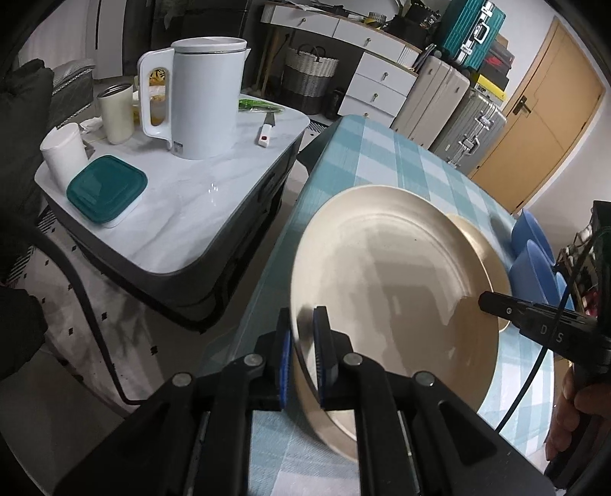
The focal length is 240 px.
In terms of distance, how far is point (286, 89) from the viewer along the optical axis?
126.8 cm

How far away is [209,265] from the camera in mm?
342

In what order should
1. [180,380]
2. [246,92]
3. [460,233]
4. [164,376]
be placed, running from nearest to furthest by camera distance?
1. [180,380]
2. [460,233]
3. [164,376]
4. [246,92]

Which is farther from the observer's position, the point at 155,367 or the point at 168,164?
the point at 155,367

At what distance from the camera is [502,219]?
480 mm

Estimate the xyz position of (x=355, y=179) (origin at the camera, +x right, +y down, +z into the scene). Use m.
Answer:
(0.077, -0.110, 0.330)

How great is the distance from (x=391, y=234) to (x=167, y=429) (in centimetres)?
19.2

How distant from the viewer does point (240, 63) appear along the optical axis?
283 mm

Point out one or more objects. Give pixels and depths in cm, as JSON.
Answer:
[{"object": "low side table", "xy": [191, 198], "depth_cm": 33.5}, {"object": "white kettle", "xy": [202, 95], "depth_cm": 29.0}, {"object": "teal-lidded box", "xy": [107, 189], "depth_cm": 25.6}, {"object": "knife", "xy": [265, 132], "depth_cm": 47.2}]

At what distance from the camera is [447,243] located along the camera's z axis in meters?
0.194

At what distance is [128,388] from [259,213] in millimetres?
584

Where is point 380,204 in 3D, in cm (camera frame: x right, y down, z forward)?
(6.3, -4.0, 18.1)

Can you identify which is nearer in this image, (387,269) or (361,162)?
(387,269)

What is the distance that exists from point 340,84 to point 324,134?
1.145 m

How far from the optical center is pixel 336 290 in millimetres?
151

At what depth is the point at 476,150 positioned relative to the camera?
1.121 metres

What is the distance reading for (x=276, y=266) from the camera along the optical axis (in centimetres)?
21.6

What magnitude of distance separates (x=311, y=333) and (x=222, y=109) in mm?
390
